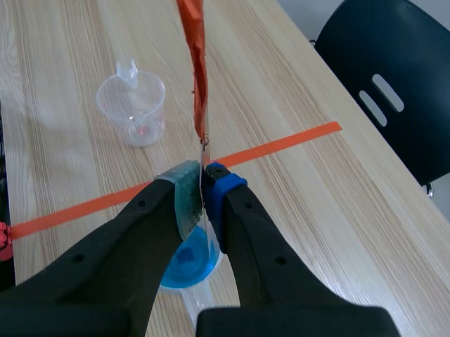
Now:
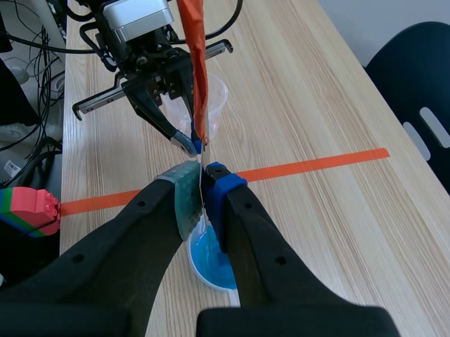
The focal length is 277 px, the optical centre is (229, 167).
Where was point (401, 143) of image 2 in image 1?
[352, 114]
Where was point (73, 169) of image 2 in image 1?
[20, 189]
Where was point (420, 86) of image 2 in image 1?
[368, 53]
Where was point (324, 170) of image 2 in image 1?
[278, 153]
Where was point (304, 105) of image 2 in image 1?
[252, 89]
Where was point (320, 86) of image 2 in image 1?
[268, 67]
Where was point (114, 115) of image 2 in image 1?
[57, 127]
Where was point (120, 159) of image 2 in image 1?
[69, 171]
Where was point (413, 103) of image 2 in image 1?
[364, 71]
